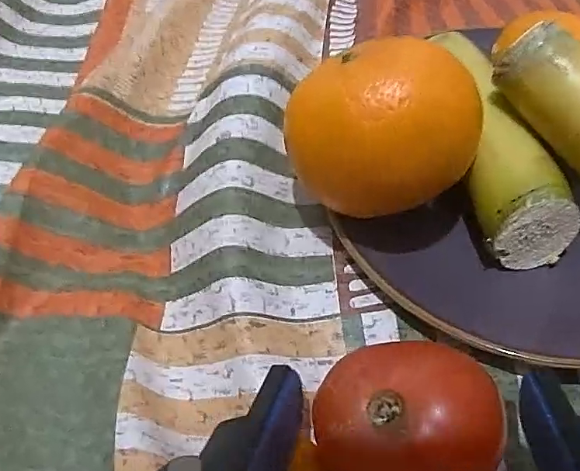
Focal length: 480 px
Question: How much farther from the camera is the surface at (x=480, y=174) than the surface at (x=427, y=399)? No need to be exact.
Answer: About 57 millimetres.

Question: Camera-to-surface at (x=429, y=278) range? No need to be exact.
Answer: About 154 millimetres.

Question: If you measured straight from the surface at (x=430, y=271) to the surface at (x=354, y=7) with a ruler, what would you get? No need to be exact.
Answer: About 189 millimetres.

